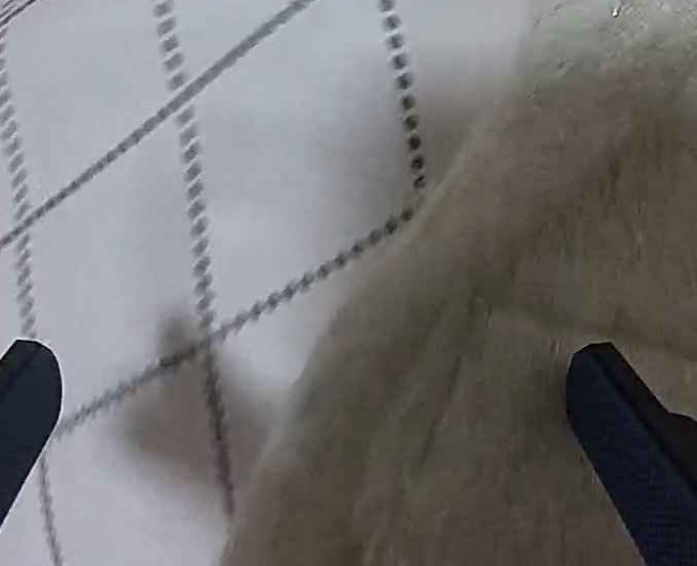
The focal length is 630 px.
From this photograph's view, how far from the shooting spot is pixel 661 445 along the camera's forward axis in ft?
0.26

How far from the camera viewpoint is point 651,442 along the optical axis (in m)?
0.08

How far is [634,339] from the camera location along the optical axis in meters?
0.11

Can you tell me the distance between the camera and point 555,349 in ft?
0.38

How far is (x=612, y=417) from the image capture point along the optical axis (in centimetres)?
9.3

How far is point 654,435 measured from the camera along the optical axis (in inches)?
3.21

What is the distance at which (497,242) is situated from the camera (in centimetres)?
11.7

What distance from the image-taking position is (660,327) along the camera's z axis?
0.11m
